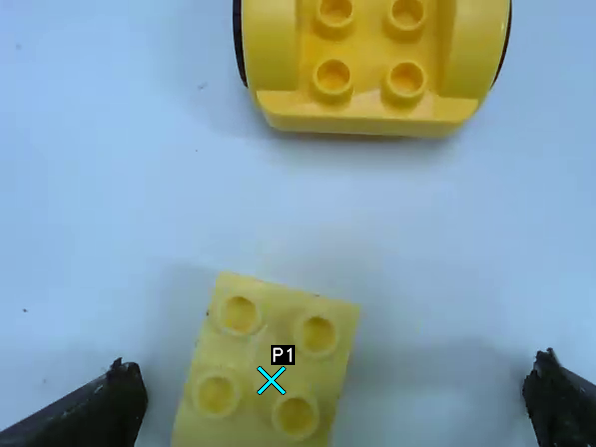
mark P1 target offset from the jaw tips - 1.2 centimeters left, then 1.1 centimeters up, then 1.0 centimeters back
